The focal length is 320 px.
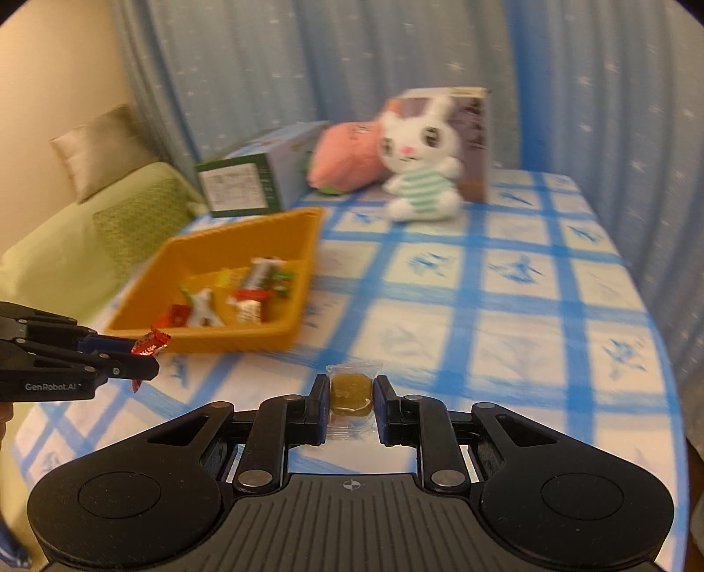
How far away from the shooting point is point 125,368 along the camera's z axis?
18.7 centimetres

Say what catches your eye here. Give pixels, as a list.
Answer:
- clear-wrapped brown candy [350,392]

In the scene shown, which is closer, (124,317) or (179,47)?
(124,317)

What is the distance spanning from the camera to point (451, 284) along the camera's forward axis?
0.364 meters

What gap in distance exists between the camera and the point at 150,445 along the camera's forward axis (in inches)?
2.41

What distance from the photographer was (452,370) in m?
0.283

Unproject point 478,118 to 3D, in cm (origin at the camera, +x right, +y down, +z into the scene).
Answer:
(19.0, -27.8, 40.9)

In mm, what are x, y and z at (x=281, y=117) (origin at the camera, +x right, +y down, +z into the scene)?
(-211, -568, 870)

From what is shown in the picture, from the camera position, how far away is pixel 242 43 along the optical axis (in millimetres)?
751

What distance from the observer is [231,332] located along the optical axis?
11.21 inches

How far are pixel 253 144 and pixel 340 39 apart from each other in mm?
349

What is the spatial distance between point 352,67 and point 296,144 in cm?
29.2

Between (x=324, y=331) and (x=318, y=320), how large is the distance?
0.019 m

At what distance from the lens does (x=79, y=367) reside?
145mm

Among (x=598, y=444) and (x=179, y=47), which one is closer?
(x=598, y=444)

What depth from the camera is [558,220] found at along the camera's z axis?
42.1 centimetres

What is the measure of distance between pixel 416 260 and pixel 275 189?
306 mm

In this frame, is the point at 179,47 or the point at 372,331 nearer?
the point at 372,331
